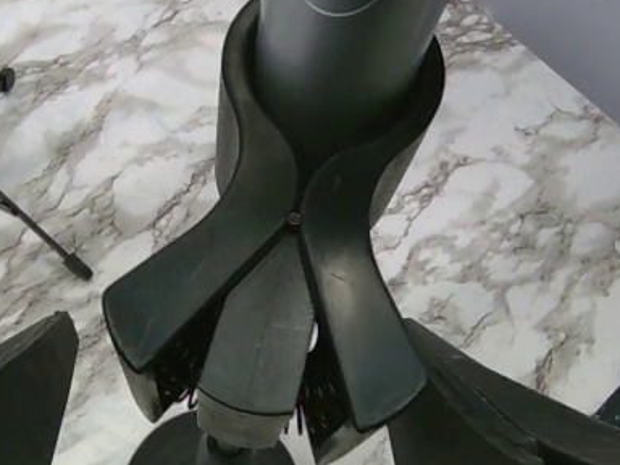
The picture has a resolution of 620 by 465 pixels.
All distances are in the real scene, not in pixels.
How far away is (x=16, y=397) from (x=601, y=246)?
0.512 m

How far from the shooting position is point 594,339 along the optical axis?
19.20 inches

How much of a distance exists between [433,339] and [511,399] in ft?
0.111

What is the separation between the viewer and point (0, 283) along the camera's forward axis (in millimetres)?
417

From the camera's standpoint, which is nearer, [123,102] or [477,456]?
[477,456]

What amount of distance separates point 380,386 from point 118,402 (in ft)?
1.092

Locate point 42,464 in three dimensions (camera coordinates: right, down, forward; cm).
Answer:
(-5.5, 4.7, 12.3)

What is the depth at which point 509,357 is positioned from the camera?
46.6 centimetres

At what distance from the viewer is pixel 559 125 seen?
591 mm

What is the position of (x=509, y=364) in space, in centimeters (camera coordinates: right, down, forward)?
(14.3, 9.5, 46.4)

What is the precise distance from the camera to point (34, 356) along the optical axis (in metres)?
0.120

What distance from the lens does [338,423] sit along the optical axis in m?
0.105

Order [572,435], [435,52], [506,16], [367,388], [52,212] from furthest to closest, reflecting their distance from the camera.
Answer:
[506,16]
[52,212]
[435,52]
[367,388]
[572,435]

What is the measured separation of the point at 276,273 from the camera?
0.111 meters

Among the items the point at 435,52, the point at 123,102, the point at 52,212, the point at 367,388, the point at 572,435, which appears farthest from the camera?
the point at 123,102

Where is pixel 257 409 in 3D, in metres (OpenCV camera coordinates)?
(-0.009, 0.029, 0.103)

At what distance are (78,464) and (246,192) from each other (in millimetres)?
325

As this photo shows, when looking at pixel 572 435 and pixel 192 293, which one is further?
pixel 192 293

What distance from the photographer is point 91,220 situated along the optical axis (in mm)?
454

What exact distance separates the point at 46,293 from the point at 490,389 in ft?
1.261

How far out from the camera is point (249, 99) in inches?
4.82

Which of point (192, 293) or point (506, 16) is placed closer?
point (192, 293)
